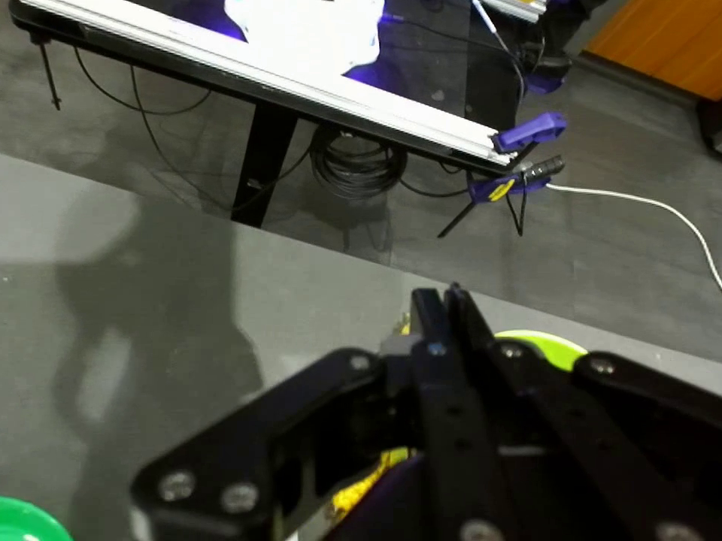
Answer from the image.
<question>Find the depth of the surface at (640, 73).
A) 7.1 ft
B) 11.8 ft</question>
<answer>A</answer>
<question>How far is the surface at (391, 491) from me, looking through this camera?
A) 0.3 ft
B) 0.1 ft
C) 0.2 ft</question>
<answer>A</answer>
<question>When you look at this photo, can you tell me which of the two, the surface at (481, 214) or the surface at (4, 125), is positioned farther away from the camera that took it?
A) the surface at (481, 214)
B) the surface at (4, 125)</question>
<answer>A</answer>
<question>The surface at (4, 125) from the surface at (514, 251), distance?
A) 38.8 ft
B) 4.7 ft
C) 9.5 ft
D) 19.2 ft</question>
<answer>B</answer>
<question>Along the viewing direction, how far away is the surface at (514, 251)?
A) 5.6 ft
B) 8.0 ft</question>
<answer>A</answer>
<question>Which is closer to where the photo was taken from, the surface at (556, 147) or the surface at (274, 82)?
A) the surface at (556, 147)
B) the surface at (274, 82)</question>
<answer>B</answer>
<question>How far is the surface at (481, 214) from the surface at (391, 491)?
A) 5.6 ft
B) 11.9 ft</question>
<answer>A</answer>
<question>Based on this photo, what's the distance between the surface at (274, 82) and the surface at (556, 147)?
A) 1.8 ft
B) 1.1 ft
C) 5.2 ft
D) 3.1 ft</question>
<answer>C</answer>
